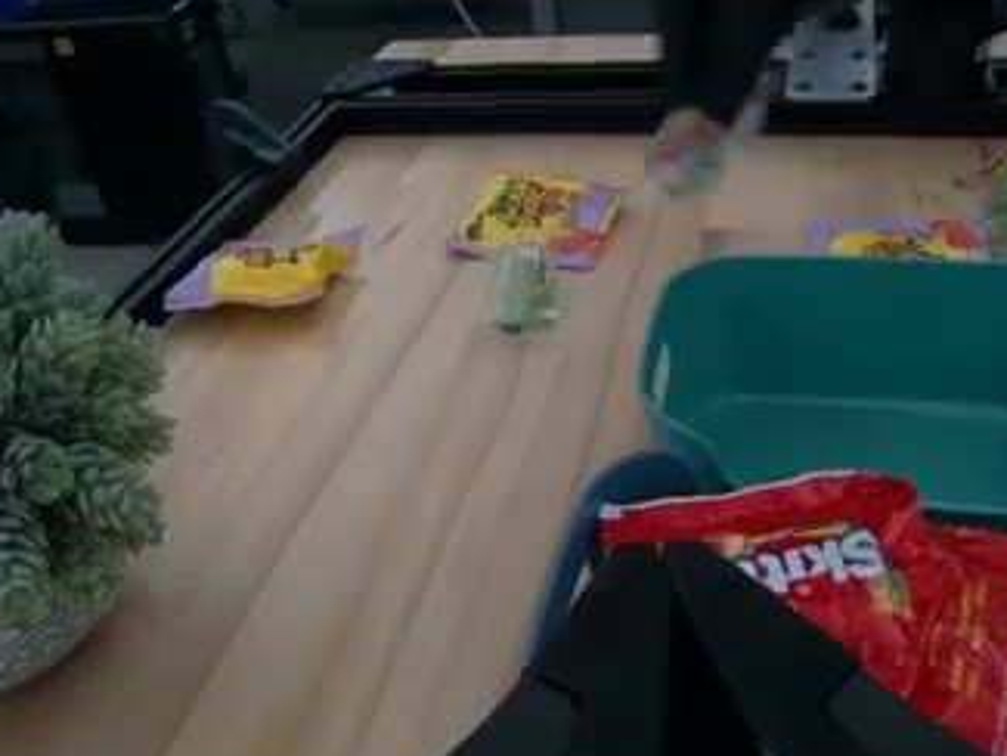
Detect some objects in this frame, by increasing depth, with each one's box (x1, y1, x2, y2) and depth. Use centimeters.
red Skittles bag: [598, 471, 945, 697], 23.7 cm
yellow candy bag: [164, 232, 359, 313], 47.1 cm
yellow candy bag: [449, 174, 623, 270], 51.1 cm

